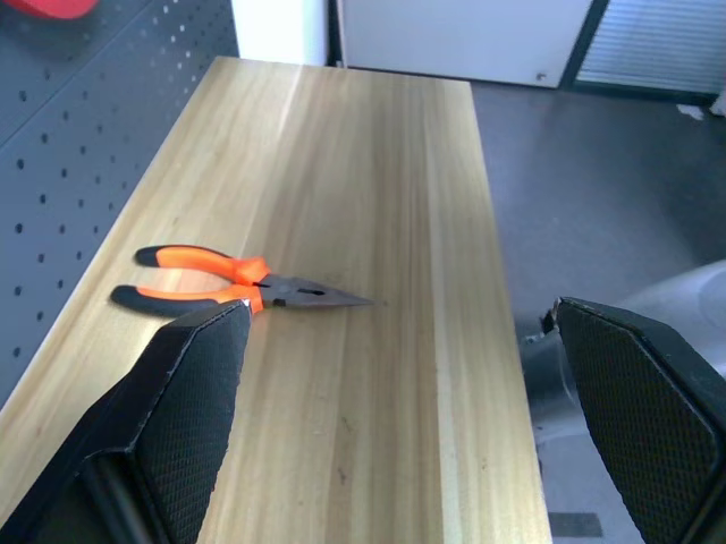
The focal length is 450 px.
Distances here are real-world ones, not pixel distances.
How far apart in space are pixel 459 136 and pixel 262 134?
186mm

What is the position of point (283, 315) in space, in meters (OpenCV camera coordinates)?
(-0.049, 0.027, 0.285)

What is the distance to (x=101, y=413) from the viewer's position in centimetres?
6.2

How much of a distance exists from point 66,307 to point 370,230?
0.208 meters

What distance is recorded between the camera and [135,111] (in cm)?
34.8

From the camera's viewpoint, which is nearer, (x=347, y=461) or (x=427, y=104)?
(x=347, y=461)

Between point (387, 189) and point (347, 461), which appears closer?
point (347, 461)

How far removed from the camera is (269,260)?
1.030 ft

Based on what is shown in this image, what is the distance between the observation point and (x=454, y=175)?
0.389 meters

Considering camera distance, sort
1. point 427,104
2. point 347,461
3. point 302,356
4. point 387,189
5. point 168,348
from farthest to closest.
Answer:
point 427,104 > point 387,189 > point 302,356 > point 347,461 > point 168,348

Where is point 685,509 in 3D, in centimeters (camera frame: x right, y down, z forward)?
(4.5, 3.3, 6.1)

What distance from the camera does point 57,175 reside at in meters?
0.268

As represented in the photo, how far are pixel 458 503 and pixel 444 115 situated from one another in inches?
14.19

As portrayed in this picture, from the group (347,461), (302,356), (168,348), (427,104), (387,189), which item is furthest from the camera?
(427,104)

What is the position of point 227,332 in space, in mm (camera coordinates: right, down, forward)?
(-26, 12, 89)

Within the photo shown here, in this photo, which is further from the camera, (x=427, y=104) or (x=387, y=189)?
(x=427, y=104)

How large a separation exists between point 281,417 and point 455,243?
0.584 ft

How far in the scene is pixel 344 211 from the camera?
1.151 ft

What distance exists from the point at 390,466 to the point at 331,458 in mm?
31

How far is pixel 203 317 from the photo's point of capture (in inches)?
3.30

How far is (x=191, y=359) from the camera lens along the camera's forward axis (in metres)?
0.072

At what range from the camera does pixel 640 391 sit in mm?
72

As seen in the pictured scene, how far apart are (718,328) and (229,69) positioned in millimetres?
497
